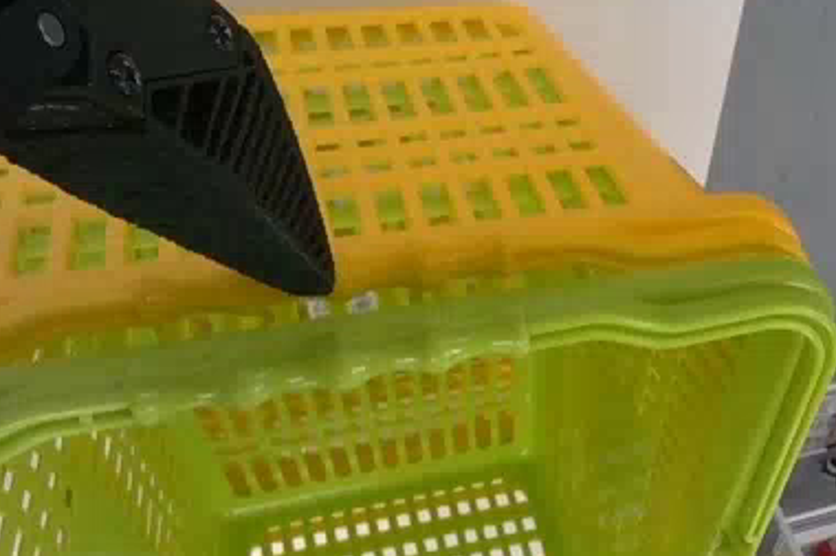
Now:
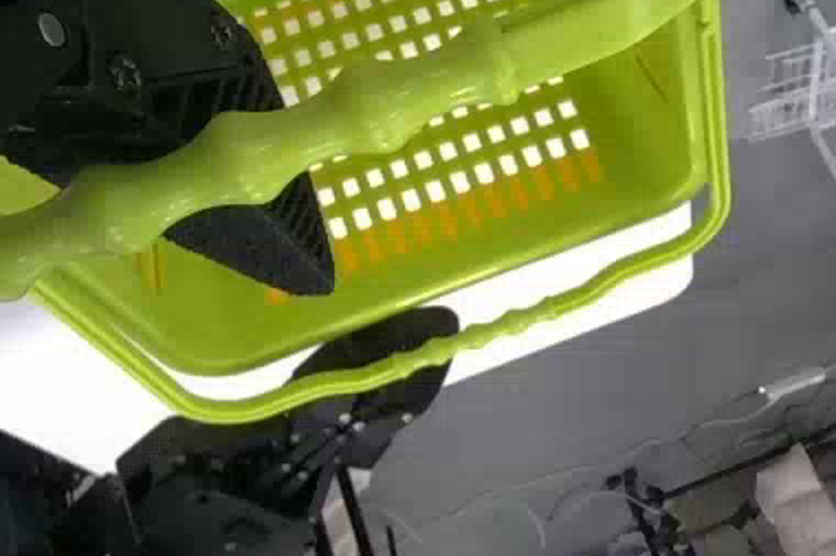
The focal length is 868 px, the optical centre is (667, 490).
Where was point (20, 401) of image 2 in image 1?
out of view
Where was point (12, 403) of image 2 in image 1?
out of view
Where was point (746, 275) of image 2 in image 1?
out of view
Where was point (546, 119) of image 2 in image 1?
out of view
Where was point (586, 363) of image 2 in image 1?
out of view
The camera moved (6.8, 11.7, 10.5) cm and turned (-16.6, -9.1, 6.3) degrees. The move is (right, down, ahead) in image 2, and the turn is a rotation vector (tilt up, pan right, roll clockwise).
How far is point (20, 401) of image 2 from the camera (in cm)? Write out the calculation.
Match in image 1: out of view, so can't triangulate
Estimated depth ≈ 68.5 cm
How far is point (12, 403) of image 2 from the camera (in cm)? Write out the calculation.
Match in image 1: out of view, so can't triangulate
Estimated depth ≈ 68.2 cm
